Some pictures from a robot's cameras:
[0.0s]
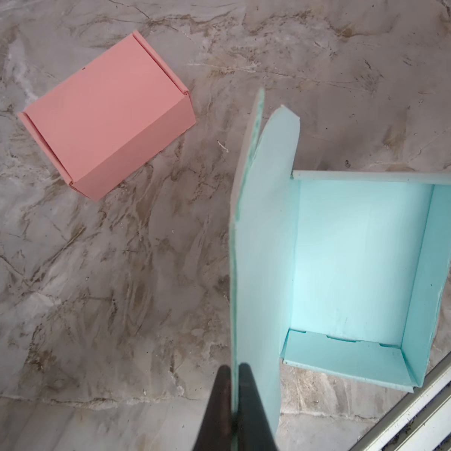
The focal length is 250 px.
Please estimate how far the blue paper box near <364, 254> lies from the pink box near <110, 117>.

27.3cm.

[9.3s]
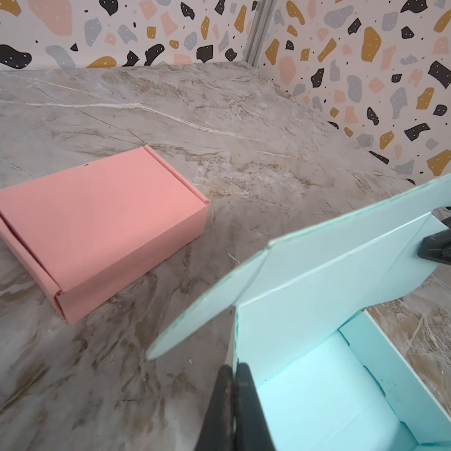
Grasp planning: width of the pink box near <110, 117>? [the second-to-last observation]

15.2cm.

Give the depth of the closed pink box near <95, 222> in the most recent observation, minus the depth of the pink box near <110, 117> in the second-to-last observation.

-5.9cm.

